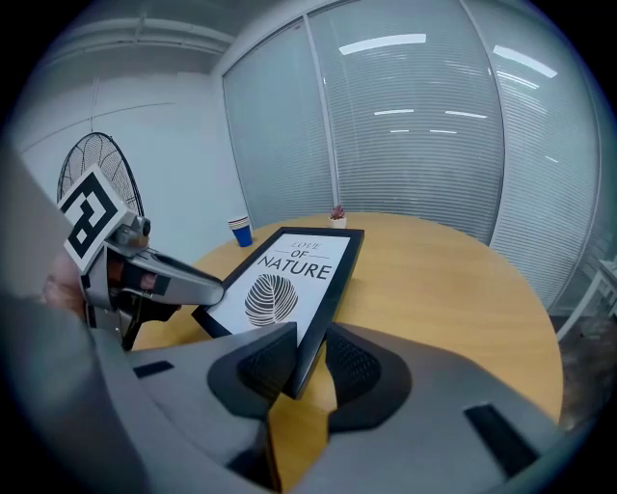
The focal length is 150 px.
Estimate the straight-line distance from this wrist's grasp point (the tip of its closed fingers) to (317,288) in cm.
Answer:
3.9

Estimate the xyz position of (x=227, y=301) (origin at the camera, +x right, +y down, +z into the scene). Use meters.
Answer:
(-0.101, 0.064, 0.159)

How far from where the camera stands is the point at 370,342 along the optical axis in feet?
0.226

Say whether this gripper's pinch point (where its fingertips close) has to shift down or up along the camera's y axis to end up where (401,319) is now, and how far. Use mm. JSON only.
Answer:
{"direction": "down", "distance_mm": 51}

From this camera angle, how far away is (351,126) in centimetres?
75.5

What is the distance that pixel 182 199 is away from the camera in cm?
116.7

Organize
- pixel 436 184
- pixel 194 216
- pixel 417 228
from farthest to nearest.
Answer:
pixel 194 216 → pixel 436 184 → pixel 417 228

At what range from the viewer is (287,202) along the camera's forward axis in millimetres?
1283

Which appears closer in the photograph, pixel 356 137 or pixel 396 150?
pixel 396 150

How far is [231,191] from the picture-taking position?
1.468m

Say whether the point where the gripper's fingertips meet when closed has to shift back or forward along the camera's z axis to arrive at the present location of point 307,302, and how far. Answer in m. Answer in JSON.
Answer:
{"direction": "forward", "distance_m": 0.027}

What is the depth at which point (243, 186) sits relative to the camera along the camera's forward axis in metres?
1.484

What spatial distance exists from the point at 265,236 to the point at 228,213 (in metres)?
1.234

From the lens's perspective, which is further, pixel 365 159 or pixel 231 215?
pixel 231 215

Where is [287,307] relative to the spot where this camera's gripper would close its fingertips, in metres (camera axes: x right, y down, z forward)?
(-0.014, 0.003, 0.027)

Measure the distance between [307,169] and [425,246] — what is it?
3.242 feet

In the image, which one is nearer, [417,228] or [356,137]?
[417,228]

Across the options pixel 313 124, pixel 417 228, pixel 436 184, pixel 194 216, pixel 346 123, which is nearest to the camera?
pixel 417 228

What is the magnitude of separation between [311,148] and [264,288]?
1110 mm

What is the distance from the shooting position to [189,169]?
1.143m

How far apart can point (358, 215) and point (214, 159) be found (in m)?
1.607

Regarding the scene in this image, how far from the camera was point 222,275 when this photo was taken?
1.157ft

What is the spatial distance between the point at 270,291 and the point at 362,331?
0.107 m

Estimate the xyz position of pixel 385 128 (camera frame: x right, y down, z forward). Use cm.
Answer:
(44.8, -71.5, 66.6)

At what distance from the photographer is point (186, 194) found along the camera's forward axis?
1181 mm

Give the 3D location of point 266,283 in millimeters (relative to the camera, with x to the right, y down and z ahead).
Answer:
(-52, 42, 169)

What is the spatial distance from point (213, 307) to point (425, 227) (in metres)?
0.674
